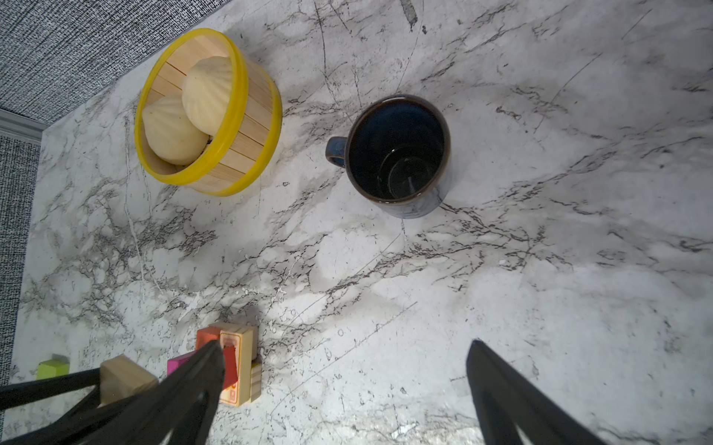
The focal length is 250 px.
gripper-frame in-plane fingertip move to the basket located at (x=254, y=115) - 9 cm to the left; 6 cm up
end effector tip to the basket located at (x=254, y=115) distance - 24 cm
